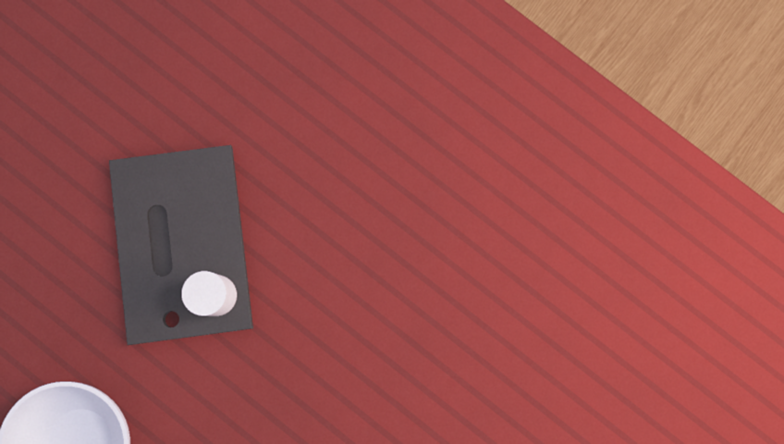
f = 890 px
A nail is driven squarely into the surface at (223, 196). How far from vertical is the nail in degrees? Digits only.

0

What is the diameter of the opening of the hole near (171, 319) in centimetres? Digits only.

1.3

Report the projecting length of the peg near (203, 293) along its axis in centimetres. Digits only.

4.8

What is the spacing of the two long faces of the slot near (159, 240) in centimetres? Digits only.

1.5

